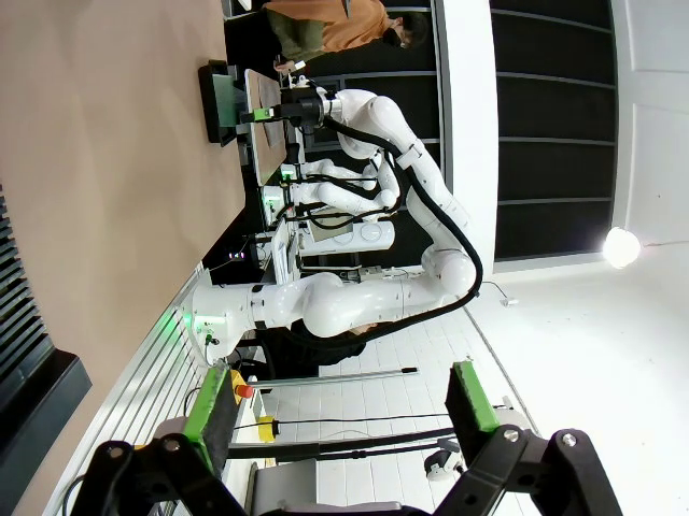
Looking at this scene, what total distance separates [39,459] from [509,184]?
17.511 ft

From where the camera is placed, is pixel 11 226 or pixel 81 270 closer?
pixel 11 226

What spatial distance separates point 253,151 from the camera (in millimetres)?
1827

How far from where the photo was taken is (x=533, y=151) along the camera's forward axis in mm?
4608

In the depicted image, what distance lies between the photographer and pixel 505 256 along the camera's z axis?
204.84 inches

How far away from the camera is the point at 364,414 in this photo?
10.653 ft

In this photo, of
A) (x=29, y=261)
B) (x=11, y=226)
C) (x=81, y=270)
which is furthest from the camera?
(x=81, y=270)

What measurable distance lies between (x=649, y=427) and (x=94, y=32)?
3.878 metres

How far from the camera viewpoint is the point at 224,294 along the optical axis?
958 millimetres

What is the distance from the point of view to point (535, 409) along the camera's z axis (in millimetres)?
2930

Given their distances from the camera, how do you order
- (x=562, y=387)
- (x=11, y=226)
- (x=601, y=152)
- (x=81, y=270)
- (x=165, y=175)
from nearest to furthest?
(x=11, y=226) → (x=81, y=270) → (x=165, y=175) → (x=562, y=387) → (x=601, y=152)

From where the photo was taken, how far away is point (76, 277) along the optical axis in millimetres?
311

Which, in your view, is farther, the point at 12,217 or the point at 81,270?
the point at 81,270

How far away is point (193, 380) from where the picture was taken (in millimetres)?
881

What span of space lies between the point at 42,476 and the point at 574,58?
5873mm

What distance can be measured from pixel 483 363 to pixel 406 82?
335.6 cm

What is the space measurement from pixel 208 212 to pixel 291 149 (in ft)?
9.645

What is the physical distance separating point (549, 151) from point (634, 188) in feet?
4.699

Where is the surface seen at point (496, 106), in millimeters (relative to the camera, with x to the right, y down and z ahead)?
(1874, -1928, 4280)

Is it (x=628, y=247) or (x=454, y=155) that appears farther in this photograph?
(x=454, y=155)

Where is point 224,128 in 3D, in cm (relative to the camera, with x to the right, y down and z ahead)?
(-26.5, -30.0, 80.2)

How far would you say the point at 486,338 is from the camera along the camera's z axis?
395.1cm

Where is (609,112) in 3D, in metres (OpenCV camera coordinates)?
(3.779, -2.157, 4.347)
